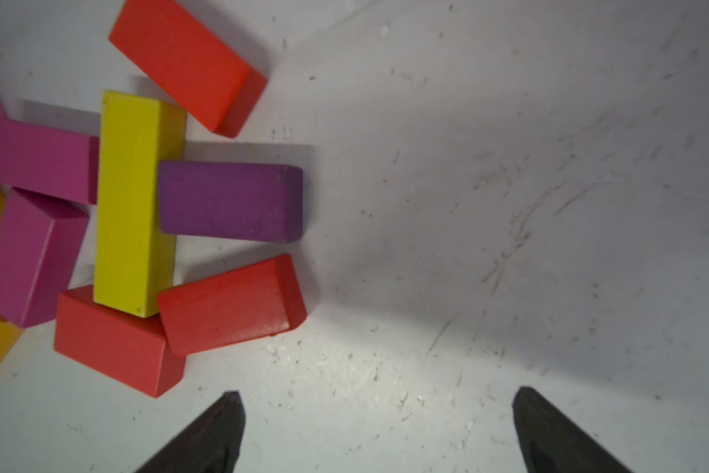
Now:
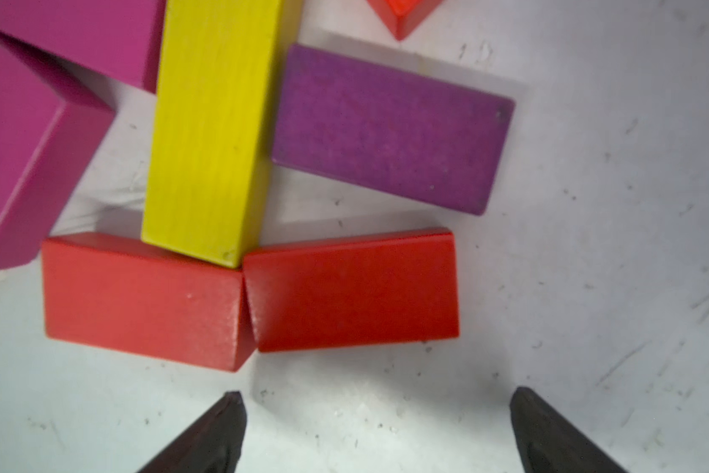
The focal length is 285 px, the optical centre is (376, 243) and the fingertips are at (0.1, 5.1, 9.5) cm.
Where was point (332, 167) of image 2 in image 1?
[193, 229]
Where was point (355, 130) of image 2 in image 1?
[201, 204]
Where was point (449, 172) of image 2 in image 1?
[259, 218]
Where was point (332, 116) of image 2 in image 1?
[187, 199]
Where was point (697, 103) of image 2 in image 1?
[440, 130]
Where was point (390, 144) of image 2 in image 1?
[222, 208]
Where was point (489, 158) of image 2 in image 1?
[281, 204]
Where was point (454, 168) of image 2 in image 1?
[261, 216]
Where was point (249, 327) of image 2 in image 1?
[168, 347]
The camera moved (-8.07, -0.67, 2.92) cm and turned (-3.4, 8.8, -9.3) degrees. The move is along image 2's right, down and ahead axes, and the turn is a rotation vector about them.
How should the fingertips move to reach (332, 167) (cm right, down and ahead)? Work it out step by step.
Same point in image 1: (193, 229)
Lens distortion: small
Corrected for the turn = (193, 229) rotated by (3.4, -8.8, 9.3) degrees = (129, 172)
Shift in x = 129 - 332 = -203 px
Pixels from centre = 129 - 376 = -247 px
Depth = (focal length * move right - pixels from centre * move ahead) / shift = (285 * (-8.07) - (-247) * 2.92) / (-203) = (-2299.95 - (-721.24)) / (-203) = -1578.71 / (-203) = 7.8 cm
Right of the camera ~ -1.2 cm
Down from the camera ~ -1.9 cm
From the fingertips = (right, down, depth) - fingertips = (-1.2, -1.9, 7.8) - (0.1, 5.1, 9.5) = (-1.3, -7.0, -1.7) cm
Between the fingers? no
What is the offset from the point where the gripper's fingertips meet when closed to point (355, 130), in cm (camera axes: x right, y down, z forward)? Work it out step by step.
Same point in image 1: (201, 204)
Lens distortion: small
Corrected for the turn = (201, 204) rotated by (3.4, -8.8, 9.3) degrees = (143, 146)
Shift in x = 143 - 355 = -212 px
Pixels from centre = 143 - 376 = -233 px
Depth = (focal length * move right - pixels from centre * move ahead) / shift = (285 * (-8.07) - (-233) * 2.92) / (-212) = (-2299.95 - (-680.36)) / (-212) = -1619.59 / (-212) = 7.6 cm
Right of the camera ~ -0.5 cm
Down from the camera ~ -2.8 cm
From the fingertips = (right, down, depth) - fingertips = (-0.5, -2.8, 7.6) - (0.1, 5.1, 9.5) = (-0.6, -7.9, -1.9) cm
Between the fingers? no
